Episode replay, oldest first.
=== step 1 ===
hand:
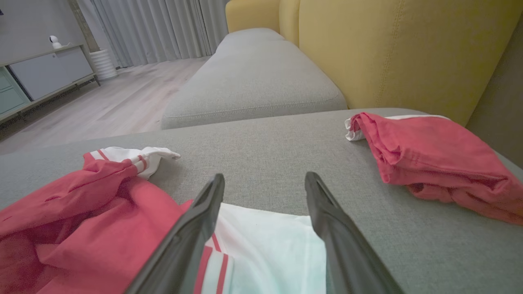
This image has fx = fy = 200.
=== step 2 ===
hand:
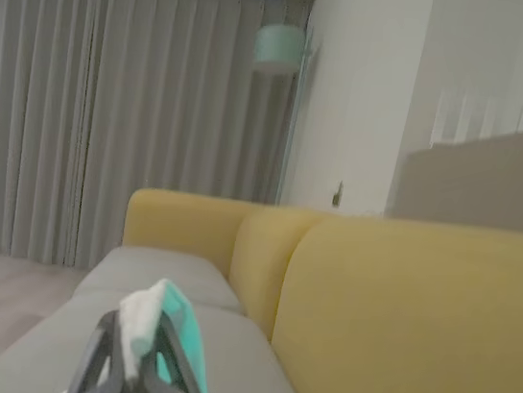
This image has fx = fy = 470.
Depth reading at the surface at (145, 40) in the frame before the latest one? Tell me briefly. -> Somewhere near 3146 millimeters.
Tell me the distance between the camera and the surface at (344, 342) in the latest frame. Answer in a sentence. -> It's 835 millimeters away.
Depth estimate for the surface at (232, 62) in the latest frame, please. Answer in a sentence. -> It's roughly 3524 millimeters from the lens.
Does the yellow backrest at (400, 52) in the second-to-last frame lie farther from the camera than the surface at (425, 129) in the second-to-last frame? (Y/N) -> Y
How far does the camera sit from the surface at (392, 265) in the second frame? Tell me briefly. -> Approximately 770 millimeters.
